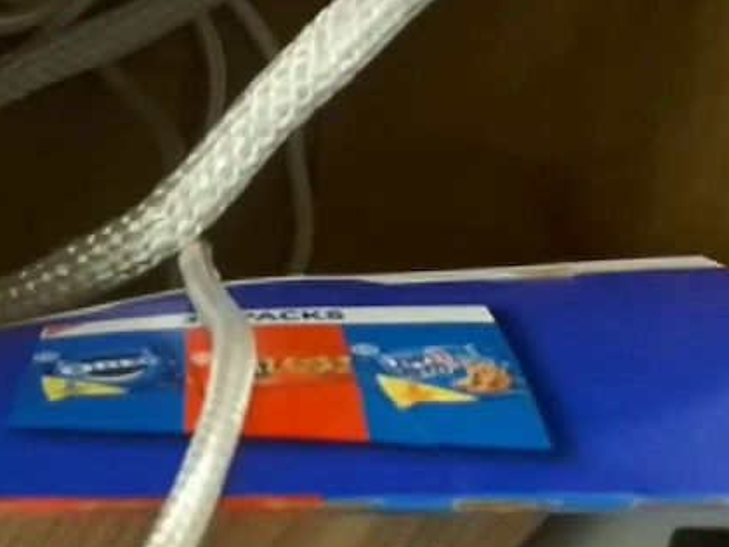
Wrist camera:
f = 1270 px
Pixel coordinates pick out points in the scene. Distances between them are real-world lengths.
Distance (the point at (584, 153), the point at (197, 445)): 27 cm
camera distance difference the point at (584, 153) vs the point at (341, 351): 20 cm
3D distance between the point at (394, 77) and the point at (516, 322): 19 cm
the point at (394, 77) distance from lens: 41 cm
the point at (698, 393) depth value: 22 cm
